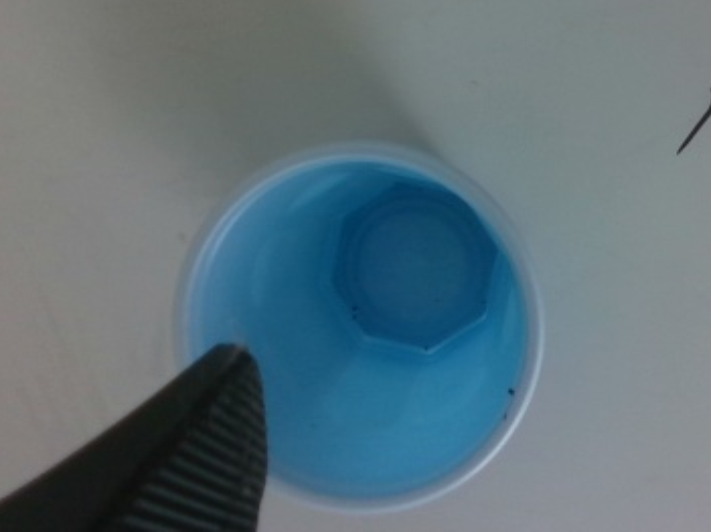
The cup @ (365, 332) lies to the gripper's left.
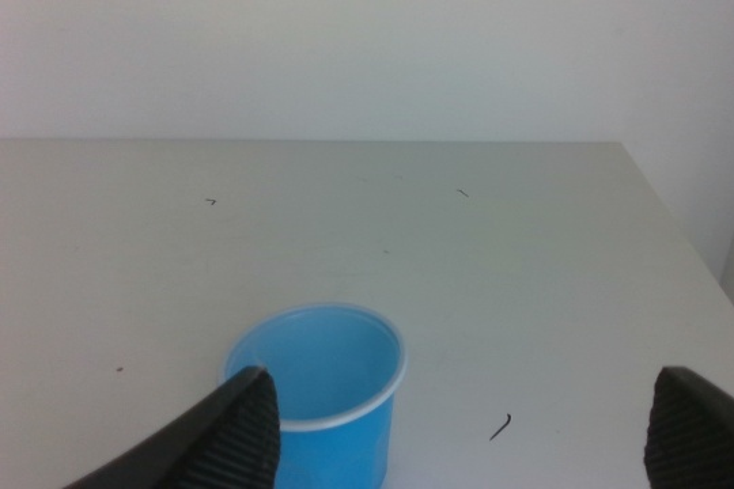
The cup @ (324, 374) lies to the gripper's left.
